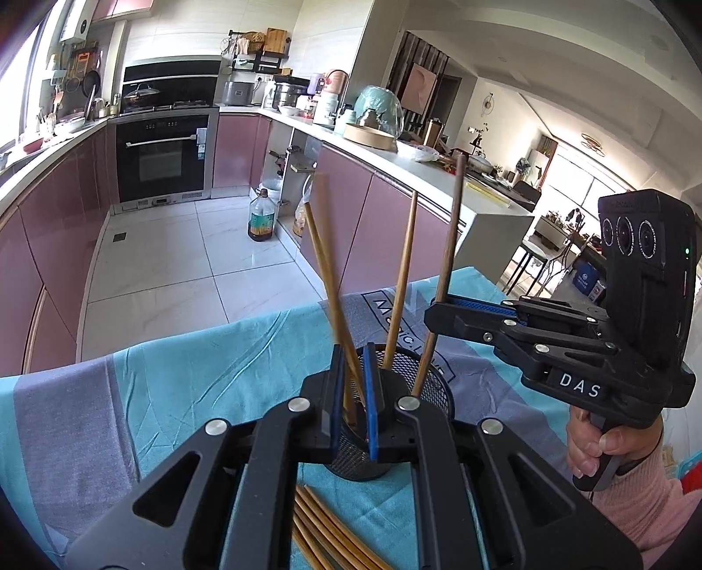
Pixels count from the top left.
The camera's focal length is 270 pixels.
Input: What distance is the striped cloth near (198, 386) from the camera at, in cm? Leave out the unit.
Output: 21.3
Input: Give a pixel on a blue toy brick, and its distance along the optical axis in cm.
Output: blue toy brick not found
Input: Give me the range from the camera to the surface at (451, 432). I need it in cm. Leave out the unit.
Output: 6.5
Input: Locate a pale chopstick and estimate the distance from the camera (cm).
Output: (323, 193), 121.8 cm
